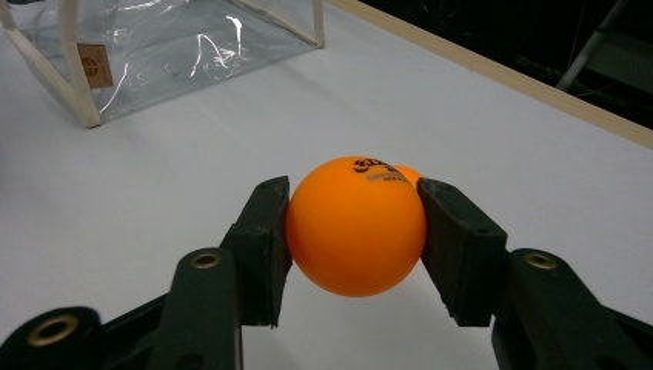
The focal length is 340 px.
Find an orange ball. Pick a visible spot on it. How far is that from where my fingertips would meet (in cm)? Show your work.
Where the fingertips would meet: at (352, 210), depth ≈ 11.2 cm
Orange ball: at (354, 213), depth ≈ 7.8 cm
Forward = object depth - fingertip depth = 7.8 - 11.2 = -3.4 cm
Right of the fingertips ≈ -0.2 cm
Down from the fingertips ≈ -0.2 cm
Distance = √(forward² + right² + down²) = √((-3.4)² + (-0.2)² + (-0.2)²) = 3.4 cm
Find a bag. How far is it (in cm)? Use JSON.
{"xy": [120, 54], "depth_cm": 33.2}
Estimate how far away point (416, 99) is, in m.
0.32
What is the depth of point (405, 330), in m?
0.17
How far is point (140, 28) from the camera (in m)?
0.37
